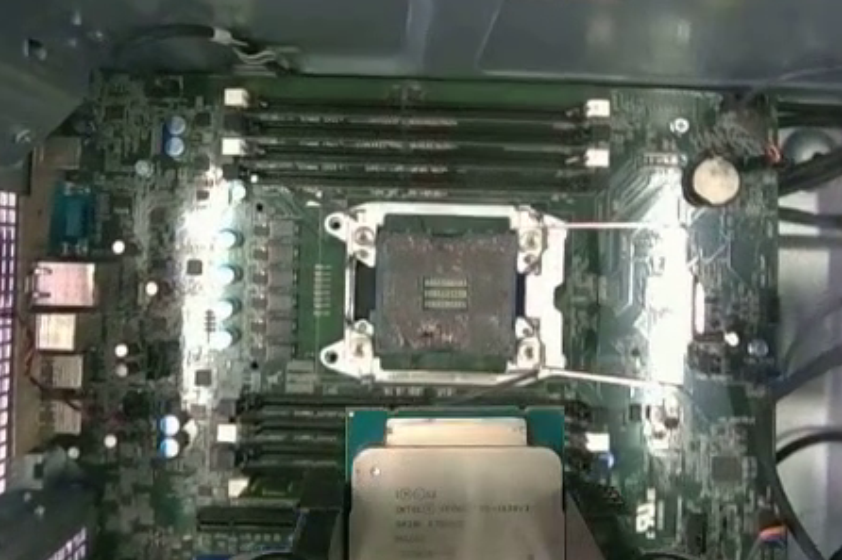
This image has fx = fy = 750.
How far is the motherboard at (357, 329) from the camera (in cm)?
30.8
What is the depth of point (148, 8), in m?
0.24
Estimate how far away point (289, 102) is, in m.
0.32
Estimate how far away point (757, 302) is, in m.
0.32
